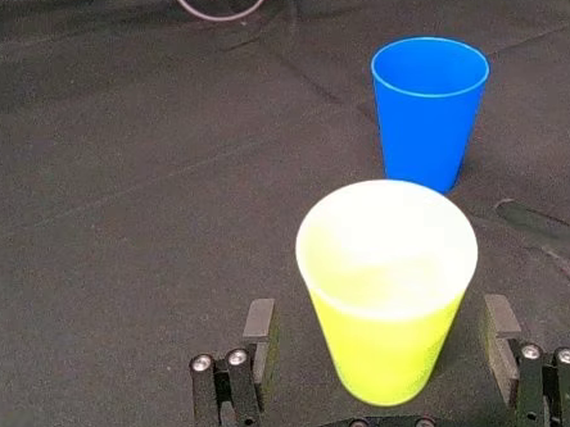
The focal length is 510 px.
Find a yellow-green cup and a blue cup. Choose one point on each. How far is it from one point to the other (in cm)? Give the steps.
Yellow-green cup: pixel (385, 248), depth ~ 20.9 cm
Blue cup: pixel (431, 80), depth ~ 31.2 cm
Gap across the image ~ 9.2 cm
Depth gap = 31.2 - 20.9 = 10.3 cm
Total distance = sqrt(gap across the image**2 + depth gap**2) = sqrt(9.2**2 + 10.3**2) = 13.8 cm
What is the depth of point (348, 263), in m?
0.20
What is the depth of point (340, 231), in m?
0.20
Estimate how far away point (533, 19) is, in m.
0.50
